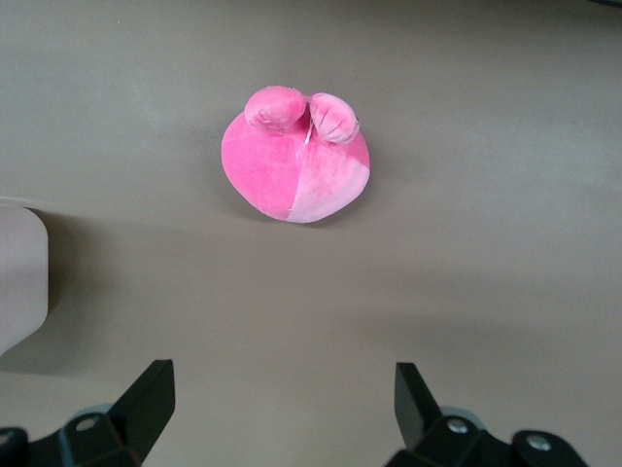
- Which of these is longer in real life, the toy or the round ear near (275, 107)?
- the toy
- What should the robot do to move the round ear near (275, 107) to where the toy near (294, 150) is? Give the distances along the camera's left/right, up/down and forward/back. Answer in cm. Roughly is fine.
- 2 centimeters to the right, 3 centimeters down, 5 centimeters forward
